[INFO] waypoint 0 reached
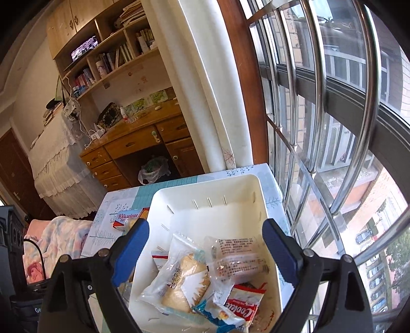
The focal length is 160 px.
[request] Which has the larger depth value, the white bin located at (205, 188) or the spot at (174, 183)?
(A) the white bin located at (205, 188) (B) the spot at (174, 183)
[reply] B
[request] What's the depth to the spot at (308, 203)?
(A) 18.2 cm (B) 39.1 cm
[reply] B
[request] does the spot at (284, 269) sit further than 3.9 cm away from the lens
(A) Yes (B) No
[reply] A
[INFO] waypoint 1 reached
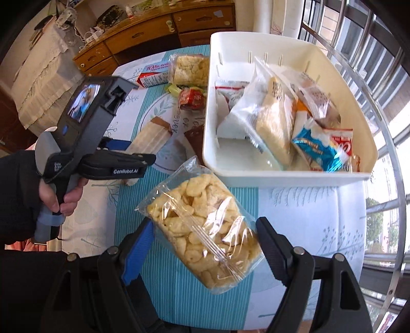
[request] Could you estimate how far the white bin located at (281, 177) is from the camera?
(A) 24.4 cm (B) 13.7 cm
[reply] B
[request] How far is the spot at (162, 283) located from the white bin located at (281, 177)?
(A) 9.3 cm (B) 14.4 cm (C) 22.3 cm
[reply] C
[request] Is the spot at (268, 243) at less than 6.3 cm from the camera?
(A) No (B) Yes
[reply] A
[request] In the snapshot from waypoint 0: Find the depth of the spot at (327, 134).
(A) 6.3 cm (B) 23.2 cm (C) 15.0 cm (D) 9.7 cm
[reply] B
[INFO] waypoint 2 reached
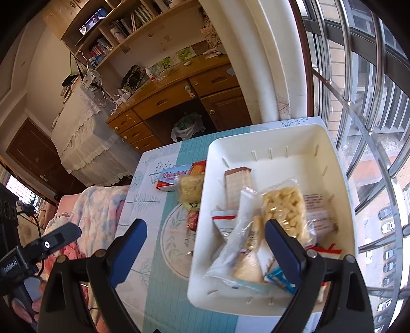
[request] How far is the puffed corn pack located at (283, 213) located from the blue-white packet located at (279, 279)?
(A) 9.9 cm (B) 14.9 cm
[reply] A
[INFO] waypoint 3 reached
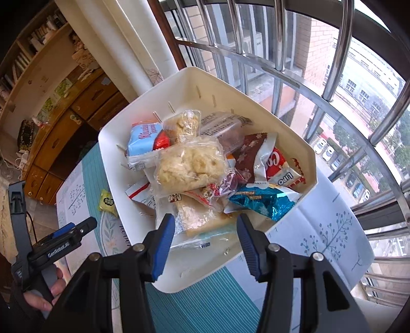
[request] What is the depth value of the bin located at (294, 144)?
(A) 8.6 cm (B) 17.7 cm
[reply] B
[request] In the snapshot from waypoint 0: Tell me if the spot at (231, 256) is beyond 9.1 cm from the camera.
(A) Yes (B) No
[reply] A
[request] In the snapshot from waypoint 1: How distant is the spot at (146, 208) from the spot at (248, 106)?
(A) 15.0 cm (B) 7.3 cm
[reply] A
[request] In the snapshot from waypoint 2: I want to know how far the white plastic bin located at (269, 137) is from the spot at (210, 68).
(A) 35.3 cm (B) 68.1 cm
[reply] B
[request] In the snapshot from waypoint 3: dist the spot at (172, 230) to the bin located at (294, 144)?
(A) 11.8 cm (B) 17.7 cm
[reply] B
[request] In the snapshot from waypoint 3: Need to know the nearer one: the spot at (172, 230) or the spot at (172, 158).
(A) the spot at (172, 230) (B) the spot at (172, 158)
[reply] A
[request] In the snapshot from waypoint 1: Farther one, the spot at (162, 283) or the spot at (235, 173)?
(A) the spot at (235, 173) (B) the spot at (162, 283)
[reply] B
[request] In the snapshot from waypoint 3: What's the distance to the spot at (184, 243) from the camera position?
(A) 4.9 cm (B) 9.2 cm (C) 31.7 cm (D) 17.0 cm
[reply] D
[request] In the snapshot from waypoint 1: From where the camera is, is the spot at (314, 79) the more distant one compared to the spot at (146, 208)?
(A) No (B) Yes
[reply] B
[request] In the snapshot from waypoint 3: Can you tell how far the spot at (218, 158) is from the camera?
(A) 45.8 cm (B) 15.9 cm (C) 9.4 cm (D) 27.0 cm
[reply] B
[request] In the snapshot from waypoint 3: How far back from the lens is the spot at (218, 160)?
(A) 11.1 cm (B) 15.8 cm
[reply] B
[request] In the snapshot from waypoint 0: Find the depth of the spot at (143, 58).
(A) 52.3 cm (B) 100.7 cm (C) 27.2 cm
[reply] B
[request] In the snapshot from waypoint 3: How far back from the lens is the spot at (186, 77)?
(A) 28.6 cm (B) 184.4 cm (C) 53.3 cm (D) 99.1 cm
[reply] A
